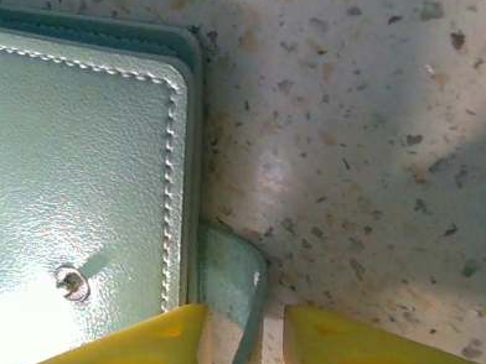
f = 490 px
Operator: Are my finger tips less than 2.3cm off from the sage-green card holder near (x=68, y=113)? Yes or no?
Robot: no
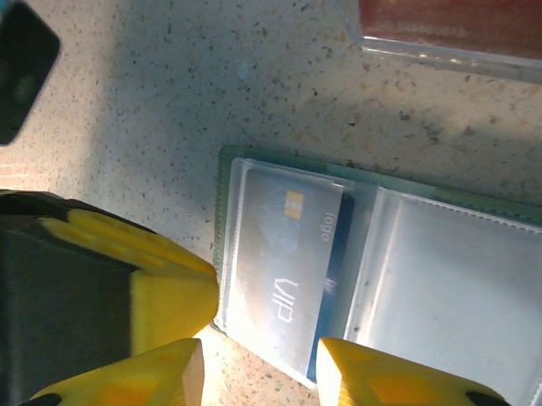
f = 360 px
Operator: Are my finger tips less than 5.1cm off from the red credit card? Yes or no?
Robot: no
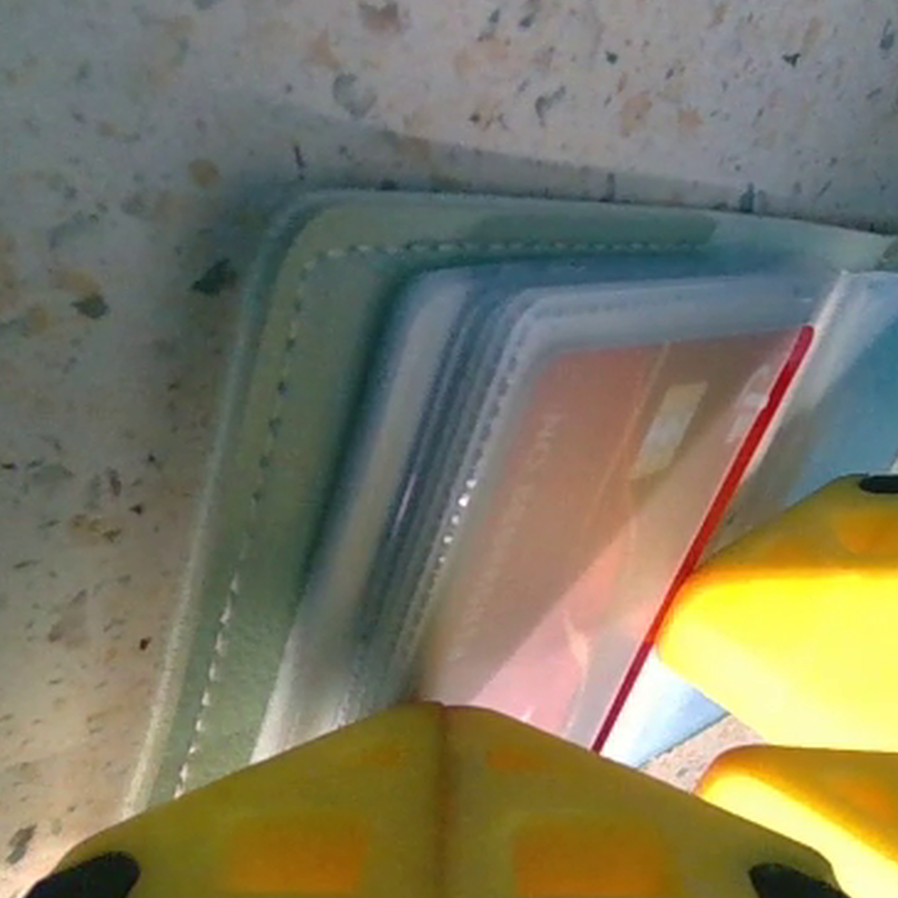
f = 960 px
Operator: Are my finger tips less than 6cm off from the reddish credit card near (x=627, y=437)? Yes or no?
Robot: yes
